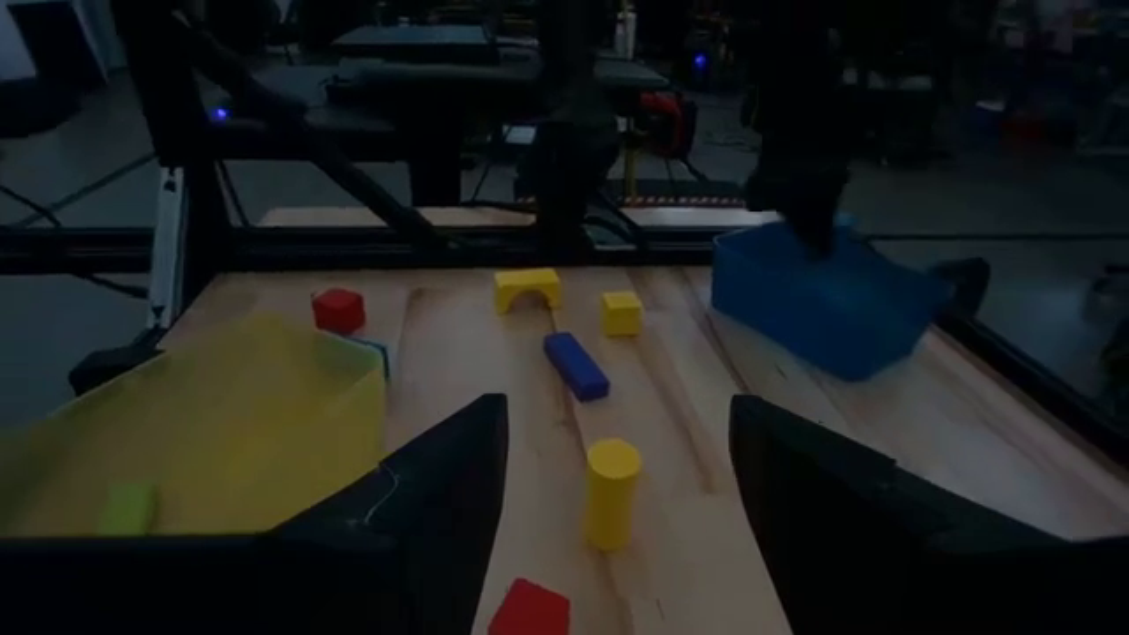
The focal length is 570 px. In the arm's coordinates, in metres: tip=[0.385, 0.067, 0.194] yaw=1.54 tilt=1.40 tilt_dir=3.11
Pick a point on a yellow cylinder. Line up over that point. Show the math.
Yellow cylinder: at (613, 491)
Spot straight below the gripper: below the picture
Gap right in the picture ≈ 0.017 m
Gap up in the picture ≈ 0.131 m
Picture right, in the arm's axes = (cos(yaw), sin(yaw)) = (cos(1.54), sin(1.54)) = (0.031, 1.000)
Picture up, in the arm's axes = (-sin(yaw), cos(yaw)) = (-1.000, 0.031)
Move = gap right × picture right + gap up × picture up = 0.017 × (0.031, 1.000) + 0.131 × (-1.000, 0.031) = (-0.130, 0.021) m
New position = tip + move = (0.385, 0.067) + (-0.130, 0.021) = (0.255, 0.088) m
Length of the move = √((-0.130)² + 0.021²) = 0.132 m
Lined up before the move (within 0.02 m)? 0.132 ≥ 0.02, so no
